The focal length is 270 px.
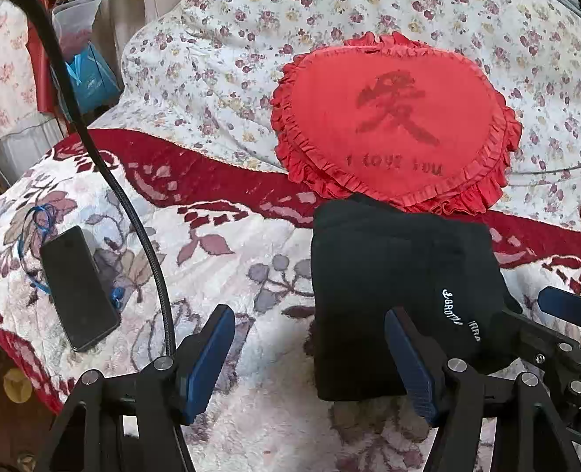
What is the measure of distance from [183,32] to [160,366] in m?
0.742

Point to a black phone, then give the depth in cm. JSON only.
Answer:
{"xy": [78, 288], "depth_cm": 24.9}

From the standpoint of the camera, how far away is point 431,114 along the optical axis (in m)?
0.320

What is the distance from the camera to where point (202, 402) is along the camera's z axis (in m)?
0.072

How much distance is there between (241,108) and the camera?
499 mm

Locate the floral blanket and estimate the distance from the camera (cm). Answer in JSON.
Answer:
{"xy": [242, 266], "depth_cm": 28.2}

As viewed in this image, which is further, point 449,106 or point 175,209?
point 175,209

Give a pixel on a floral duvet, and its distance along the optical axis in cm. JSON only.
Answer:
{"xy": [225, 47], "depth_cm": 50.6}

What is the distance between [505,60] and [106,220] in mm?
781

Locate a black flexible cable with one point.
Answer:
(137, 223)

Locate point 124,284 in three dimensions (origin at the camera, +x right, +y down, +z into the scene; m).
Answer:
(-0.212, 0.059, 0.294)

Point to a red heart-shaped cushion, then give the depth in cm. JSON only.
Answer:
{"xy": [396, 117], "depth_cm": 32.9}

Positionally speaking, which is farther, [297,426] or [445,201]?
[445,201]

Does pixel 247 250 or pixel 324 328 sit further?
pixel 247 250

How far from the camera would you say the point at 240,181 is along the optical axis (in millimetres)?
435

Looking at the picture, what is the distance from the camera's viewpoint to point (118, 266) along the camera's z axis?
321mm

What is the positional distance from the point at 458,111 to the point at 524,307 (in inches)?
11.26

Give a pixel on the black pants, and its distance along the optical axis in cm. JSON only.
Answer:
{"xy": [383, 293], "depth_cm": 19.5}

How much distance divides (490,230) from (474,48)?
15.05 inches

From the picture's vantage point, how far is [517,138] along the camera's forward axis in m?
0.324

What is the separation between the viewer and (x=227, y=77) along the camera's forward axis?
502mm

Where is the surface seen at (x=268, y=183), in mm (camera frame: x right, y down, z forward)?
(-36, -83, 420)

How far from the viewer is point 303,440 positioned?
0.529 feet
